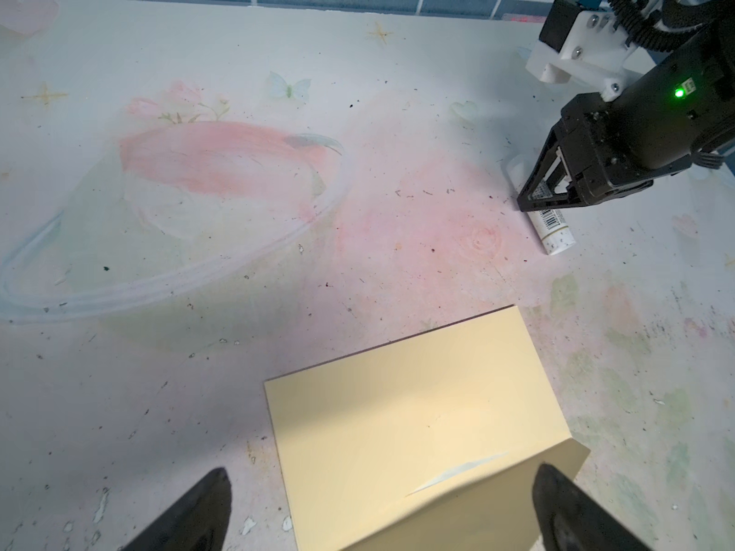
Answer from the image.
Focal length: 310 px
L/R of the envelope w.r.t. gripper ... right
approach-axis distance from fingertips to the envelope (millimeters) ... 109
